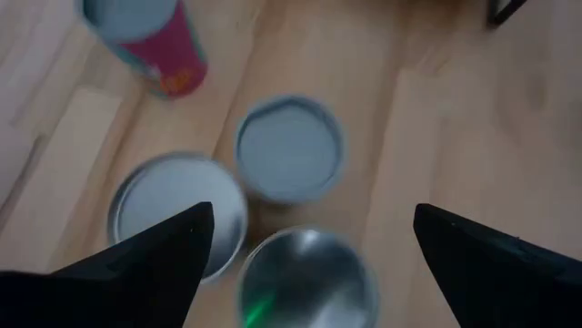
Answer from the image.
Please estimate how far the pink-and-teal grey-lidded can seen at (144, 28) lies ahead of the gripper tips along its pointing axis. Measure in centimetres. 11 cm.
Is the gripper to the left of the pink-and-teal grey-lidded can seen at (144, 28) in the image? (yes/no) No.
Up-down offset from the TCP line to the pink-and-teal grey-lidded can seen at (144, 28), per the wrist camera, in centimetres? 7 cm up.
